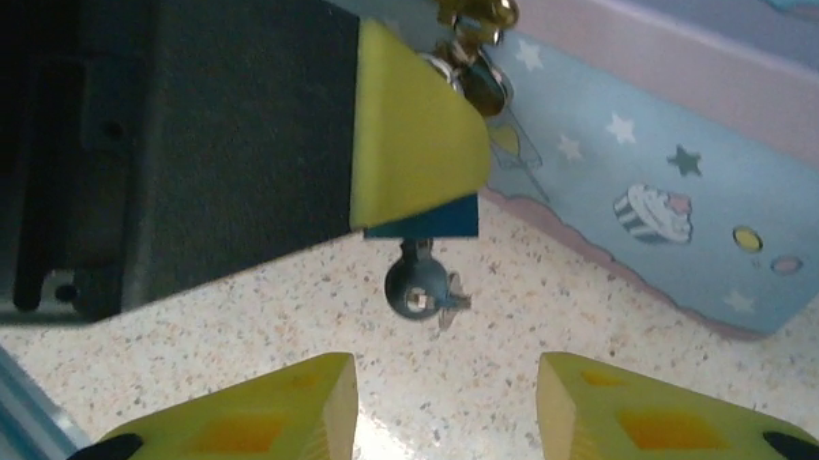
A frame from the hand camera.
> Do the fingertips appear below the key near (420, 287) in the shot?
yes
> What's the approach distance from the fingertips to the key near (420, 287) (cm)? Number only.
2.3
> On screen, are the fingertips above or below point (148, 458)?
above
